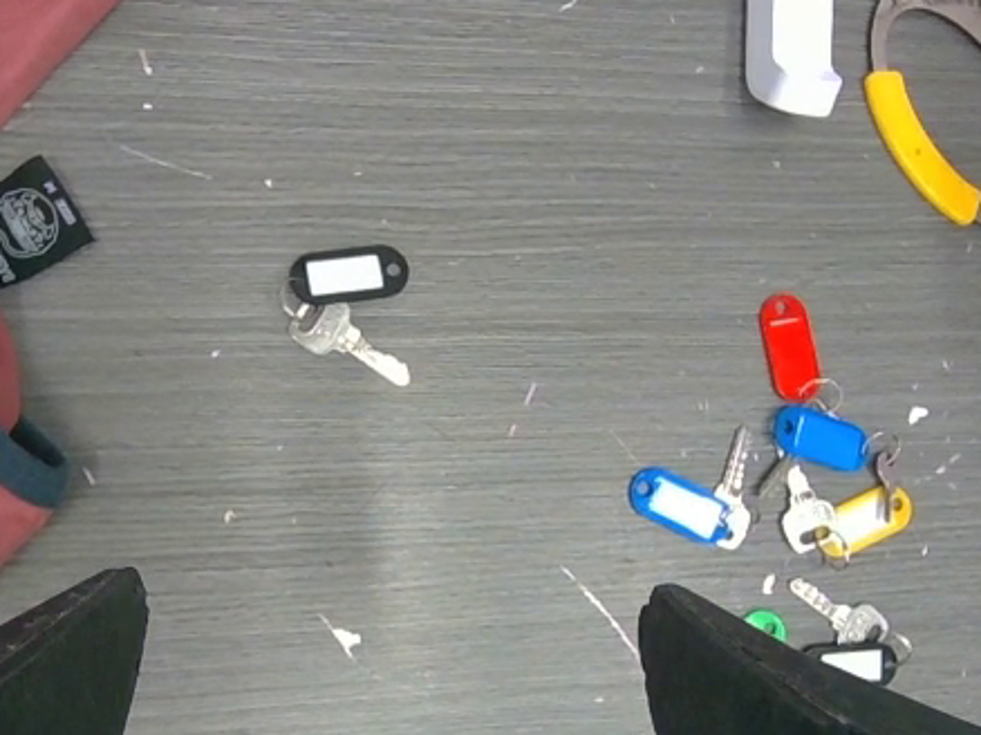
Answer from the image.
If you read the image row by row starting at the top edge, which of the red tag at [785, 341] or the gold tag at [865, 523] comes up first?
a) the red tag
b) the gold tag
a
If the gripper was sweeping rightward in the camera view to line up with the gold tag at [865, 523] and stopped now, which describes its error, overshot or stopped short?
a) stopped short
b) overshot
a
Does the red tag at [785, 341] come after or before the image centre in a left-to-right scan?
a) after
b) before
a
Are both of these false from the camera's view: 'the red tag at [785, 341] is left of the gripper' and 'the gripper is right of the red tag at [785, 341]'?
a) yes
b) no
a
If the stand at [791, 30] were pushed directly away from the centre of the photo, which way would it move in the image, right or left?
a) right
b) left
a
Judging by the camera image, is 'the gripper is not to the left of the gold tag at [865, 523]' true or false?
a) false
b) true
a
